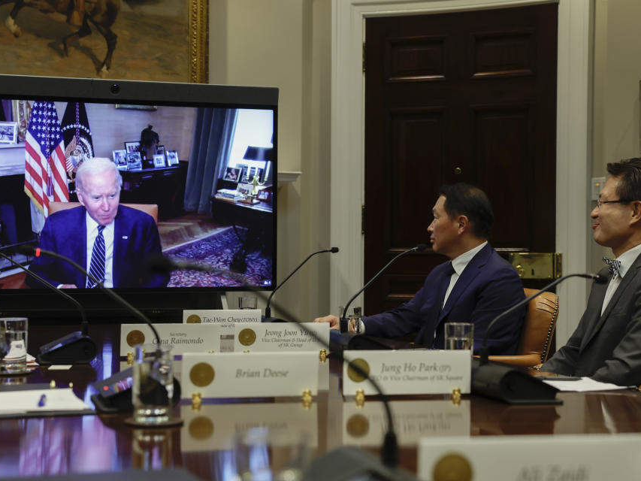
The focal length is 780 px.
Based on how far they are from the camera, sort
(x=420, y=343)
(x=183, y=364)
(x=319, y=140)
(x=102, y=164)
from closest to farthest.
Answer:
(x=183, y=364) → (x=420, y=343) → (x=102, y=164) → (x=319, y=140)

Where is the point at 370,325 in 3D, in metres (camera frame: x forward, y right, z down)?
(3.53, 0.22, 0.38)

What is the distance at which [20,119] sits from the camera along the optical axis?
4.11 metres

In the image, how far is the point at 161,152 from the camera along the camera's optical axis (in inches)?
169

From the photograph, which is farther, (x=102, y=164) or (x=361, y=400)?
(x=102, y=164)

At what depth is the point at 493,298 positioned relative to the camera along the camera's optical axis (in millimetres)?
3173

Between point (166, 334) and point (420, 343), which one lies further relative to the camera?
point (420, 343)

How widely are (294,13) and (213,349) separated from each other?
3.12m

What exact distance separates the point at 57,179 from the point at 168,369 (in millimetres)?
2849

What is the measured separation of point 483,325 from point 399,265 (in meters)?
1.73

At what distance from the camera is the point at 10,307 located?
4.14 m

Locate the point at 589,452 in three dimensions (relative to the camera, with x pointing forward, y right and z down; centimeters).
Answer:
(94, 32, 25)

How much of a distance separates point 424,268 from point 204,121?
5.27ft

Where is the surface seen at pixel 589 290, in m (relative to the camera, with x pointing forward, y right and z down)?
(4.52, 1.55, 0.29)

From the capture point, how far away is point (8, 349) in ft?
7.12

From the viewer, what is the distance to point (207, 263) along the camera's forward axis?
4390 mm

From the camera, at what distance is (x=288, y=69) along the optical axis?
496 centimetres

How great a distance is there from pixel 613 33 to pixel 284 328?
294 cm

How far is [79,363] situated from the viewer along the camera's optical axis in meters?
2.36

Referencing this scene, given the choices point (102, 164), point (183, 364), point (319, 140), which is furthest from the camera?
point (319, 140)

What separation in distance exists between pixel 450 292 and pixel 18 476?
250 cm

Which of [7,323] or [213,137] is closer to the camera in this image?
[7,323]

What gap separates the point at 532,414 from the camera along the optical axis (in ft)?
5.26
